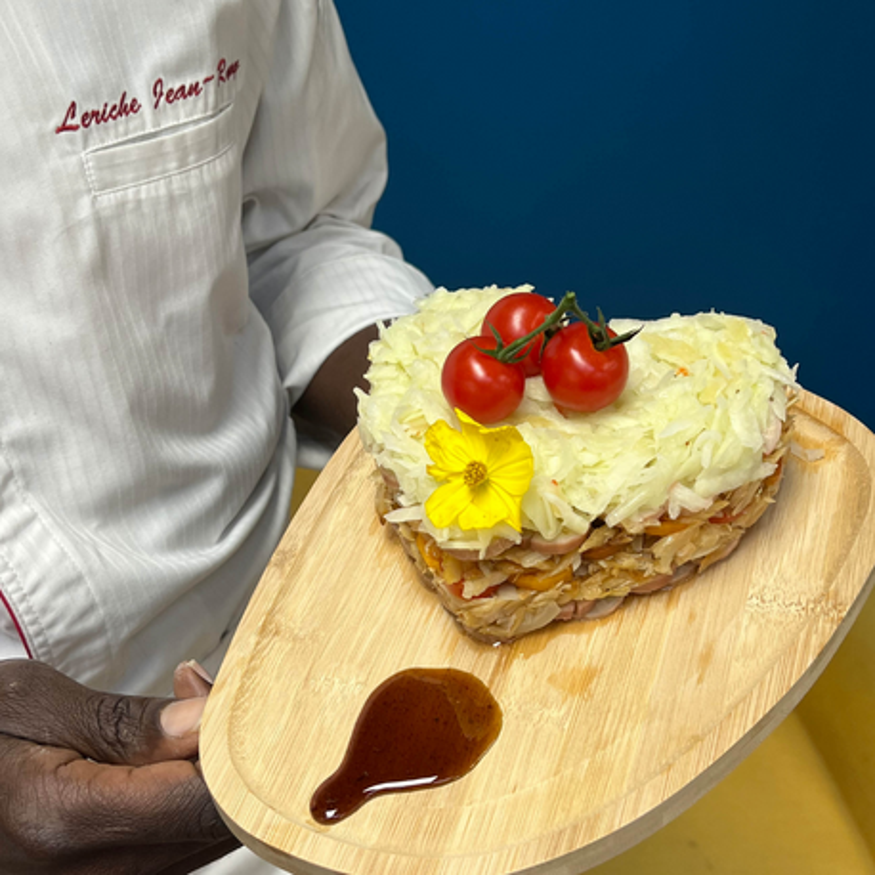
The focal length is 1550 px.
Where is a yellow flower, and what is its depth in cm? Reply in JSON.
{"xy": [478, 474], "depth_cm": 50.2}
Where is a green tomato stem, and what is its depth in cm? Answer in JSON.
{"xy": [549, 323], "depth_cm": 51.4}
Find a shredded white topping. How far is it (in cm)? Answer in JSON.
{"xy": [600, 451], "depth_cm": 52.4}
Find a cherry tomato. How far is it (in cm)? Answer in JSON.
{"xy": [583, 369], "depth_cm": 51.7}
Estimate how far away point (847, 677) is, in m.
0.664
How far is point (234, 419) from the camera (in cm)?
59.7
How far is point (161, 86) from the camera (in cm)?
53.1
